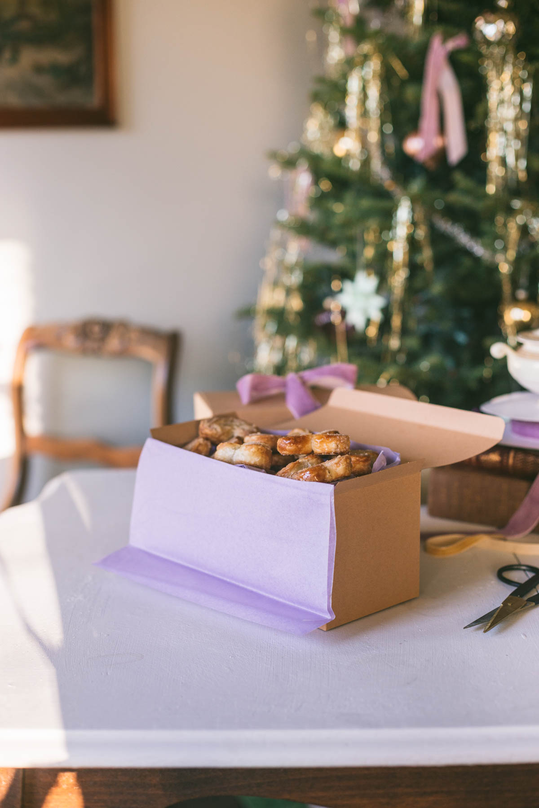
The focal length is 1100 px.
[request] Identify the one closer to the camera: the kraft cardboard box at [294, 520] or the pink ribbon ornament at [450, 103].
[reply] the kraft cardboard box
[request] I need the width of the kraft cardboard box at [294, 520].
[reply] 0.20 m
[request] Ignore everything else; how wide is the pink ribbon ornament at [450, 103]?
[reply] 0.07 m
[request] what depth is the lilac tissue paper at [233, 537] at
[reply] 1.02 m
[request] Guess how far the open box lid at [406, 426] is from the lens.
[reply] 1.15 m
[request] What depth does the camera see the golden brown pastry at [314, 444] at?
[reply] 1.07 m
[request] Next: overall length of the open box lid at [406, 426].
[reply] 0.22 m
